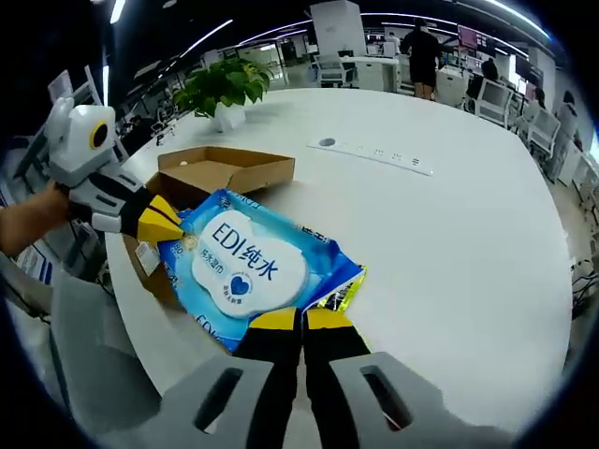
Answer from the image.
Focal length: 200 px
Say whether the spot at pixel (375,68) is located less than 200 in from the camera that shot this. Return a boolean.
True
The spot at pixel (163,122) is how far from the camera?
Roughly 394.3 cm
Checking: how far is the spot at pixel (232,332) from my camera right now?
Roughly 12.2 cm
